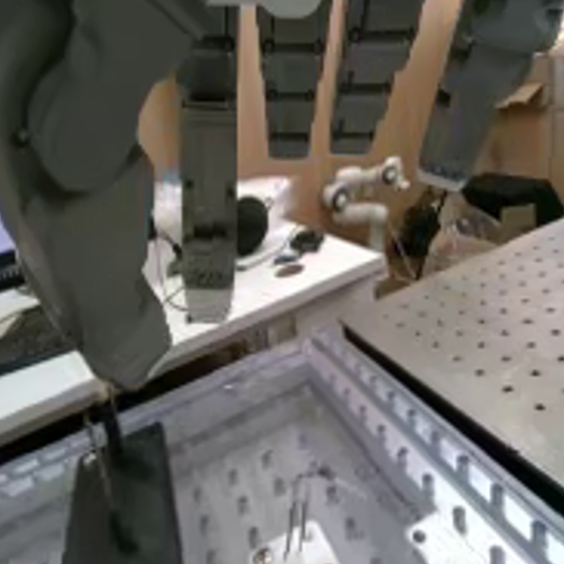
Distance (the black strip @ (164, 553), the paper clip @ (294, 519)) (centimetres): 7.4
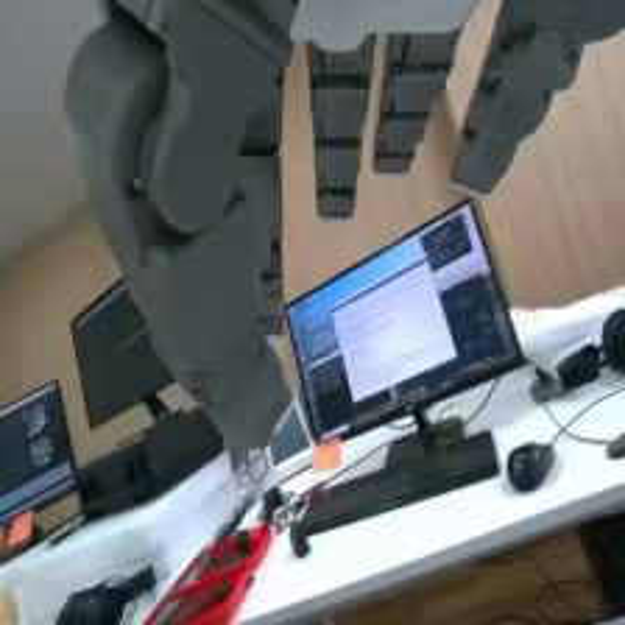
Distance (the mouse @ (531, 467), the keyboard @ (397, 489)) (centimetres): 26.0
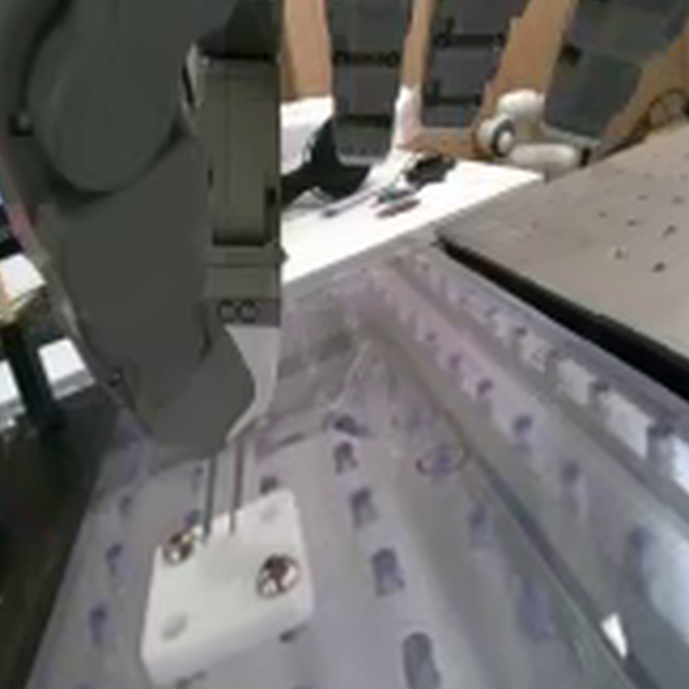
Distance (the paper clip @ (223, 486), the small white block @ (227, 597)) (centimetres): 5.9
